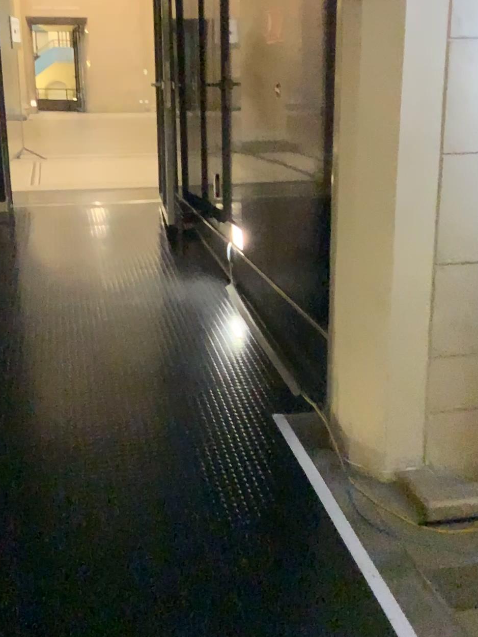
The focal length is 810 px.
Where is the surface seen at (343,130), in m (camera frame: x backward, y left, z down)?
(-2.90, -0.38, -0.68)

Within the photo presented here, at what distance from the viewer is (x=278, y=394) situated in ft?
12.0

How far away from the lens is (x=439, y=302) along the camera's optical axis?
3.03 m

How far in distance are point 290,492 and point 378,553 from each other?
14.1 inches

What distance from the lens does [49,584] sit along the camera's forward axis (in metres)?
2.41

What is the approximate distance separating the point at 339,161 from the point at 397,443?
3.65ft

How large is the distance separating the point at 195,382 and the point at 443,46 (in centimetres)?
180

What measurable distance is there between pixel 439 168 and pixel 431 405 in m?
0.91

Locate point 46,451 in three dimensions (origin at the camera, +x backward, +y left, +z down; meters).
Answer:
(-3.09, 0.73, 0.50)

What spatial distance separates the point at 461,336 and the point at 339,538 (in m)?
0.96

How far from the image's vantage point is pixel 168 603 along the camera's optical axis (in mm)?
2325

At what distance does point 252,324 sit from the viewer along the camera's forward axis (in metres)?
4.41

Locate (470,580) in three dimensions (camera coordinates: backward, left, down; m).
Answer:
(-2.59, -0.72, 0.82)

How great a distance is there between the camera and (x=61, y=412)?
134 inches

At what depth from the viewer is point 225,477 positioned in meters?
2.93

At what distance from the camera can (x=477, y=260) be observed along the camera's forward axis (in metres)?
3.00

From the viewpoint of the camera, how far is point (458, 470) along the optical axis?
10.5ft
